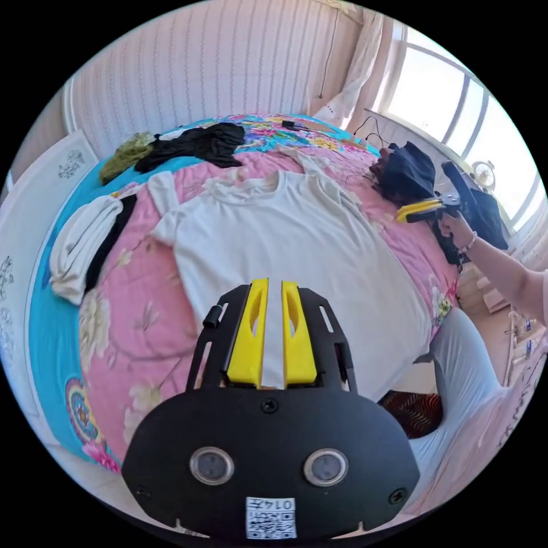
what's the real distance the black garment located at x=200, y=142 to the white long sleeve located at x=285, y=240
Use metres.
0.813 m
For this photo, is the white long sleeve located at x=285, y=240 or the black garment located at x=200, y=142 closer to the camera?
the white long sleeve
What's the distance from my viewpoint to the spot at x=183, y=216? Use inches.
13.4 in
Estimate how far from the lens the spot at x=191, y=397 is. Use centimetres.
4.6 cm
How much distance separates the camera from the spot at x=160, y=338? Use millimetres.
234 mm
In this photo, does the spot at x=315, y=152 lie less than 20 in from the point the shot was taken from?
no
